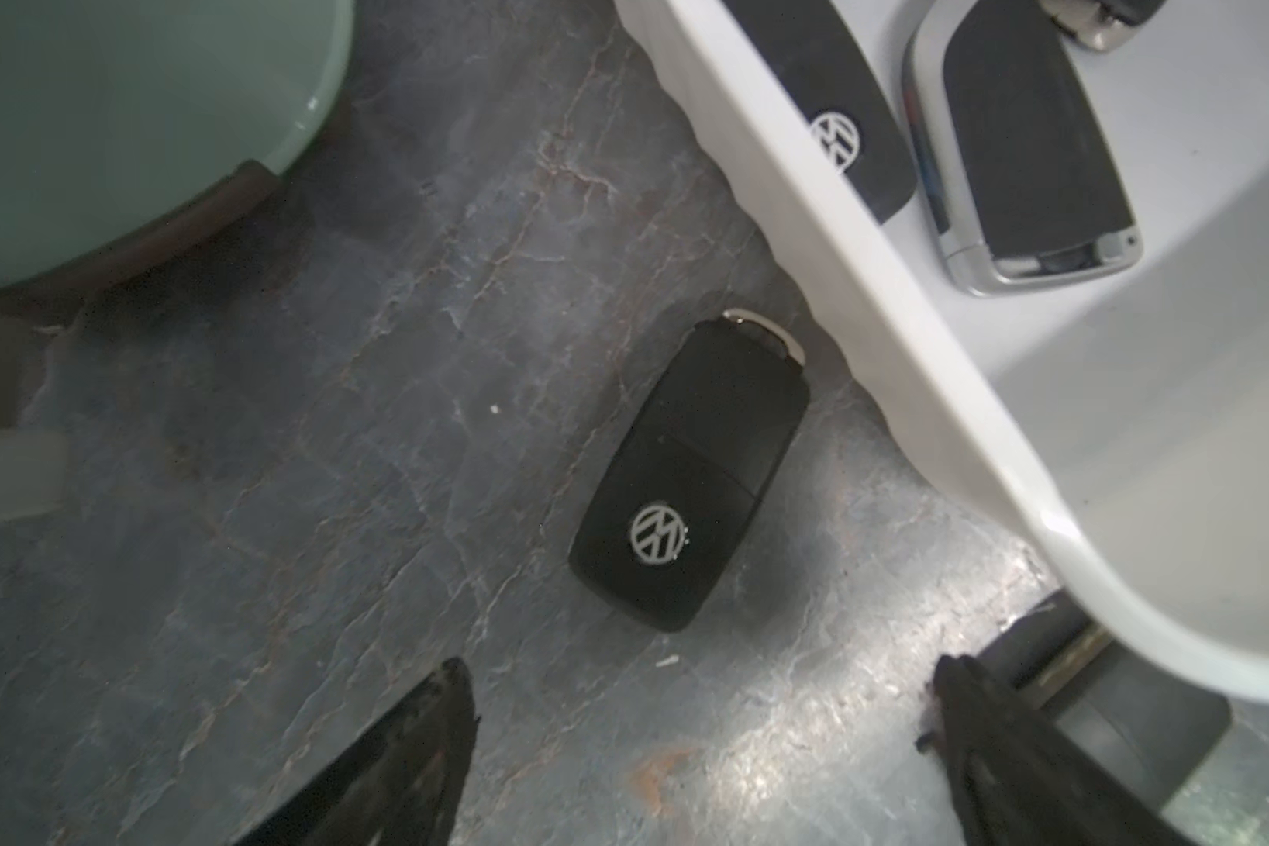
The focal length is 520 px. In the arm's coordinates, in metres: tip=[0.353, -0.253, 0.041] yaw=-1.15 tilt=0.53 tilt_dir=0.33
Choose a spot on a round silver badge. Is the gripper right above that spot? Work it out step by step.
Round silver badge: pixel (657, 533)
Spot straight below the gripper: (698, 612)
Offset right in the image ≈ -0.009 m
Offset up in the image ≈ 0.022 m
Image right, in the arm's axes = (cos(yaw), sin(yaw)) = (cos(-1.15), sin(-1.15)) = (0.408, -0.913)
Image up, in the arm's axes = (-sin(yaw), cos(yaw)) = (0.913, 0.408)
Move = offset right × image right + offset up × image up = -0.009 × (0.408, -0.913) + 0.022 × (0.913, 0.408) = (0.016, 0.017) m
New position = tip + move = (0.353, -0.253) + (0.016, 0.017) = (0.369, -0.236) m
Length of the move = √(0.016² + 0.017²) = 0.023 m
Lined up (within 0.02 m)? 0.023 ≥ 0.02, so no
